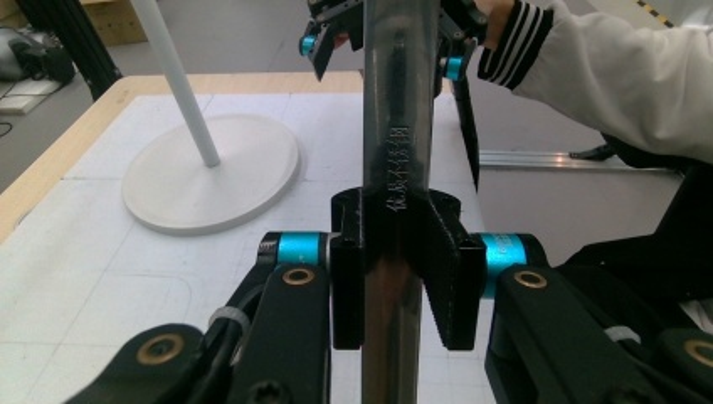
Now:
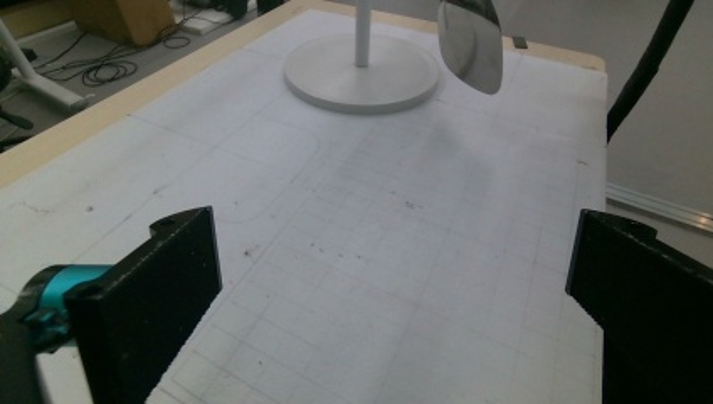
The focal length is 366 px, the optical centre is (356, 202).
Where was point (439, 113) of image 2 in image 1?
[311, 197]
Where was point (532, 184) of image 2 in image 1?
hidden
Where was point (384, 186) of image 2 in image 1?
hidden
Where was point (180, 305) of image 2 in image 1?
on the gripper
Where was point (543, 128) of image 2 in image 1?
hidden
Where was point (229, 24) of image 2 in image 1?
[57, 93]
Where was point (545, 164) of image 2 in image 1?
hidden
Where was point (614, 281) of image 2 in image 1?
on the gripper
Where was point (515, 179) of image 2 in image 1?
hidden
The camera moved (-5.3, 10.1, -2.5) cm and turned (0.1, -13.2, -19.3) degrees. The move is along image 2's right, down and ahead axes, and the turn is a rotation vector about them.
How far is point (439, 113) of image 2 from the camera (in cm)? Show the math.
Same point in image 1: (311, 197)
Lens distortion: small
Without the rotation = (311, 197) rotated by (-0.1, 13.2, 19.3) degrees = (398, 197)
Parallax in y = 197 − 113 = 84 px
Pixels from centre = 197 − 202 = -5 px
Depth = (focal length × move down − pixels from centre × move ahead) ÷ parallax = (366 × 10.1 − (-5) × (-2.5)) ÷ 84 = (3696.6 − 12.5) ÷ 84 = 3684.1 ÷ 84 = 43.9 cm
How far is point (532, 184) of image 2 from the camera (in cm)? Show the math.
Same point in image 1: hidden, so can't triangulate
Depth ≈ 35.6 cm
